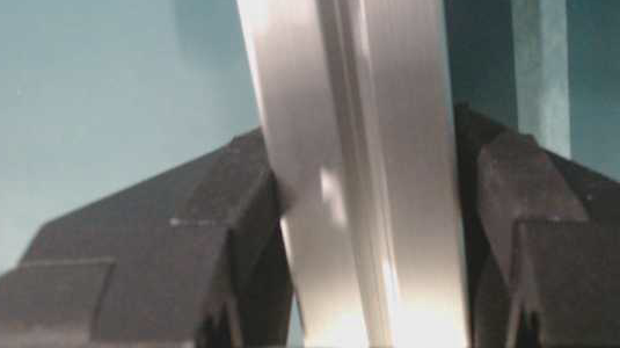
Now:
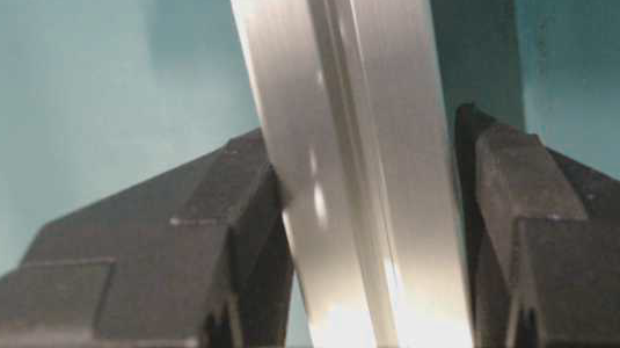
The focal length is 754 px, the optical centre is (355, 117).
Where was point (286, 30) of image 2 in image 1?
moved
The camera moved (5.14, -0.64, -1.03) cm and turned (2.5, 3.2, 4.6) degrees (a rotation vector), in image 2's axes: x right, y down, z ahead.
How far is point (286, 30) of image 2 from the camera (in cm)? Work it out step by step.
Match in image 1: it moved, so can't triangulate
Depth by eye ~ 11.8 cm
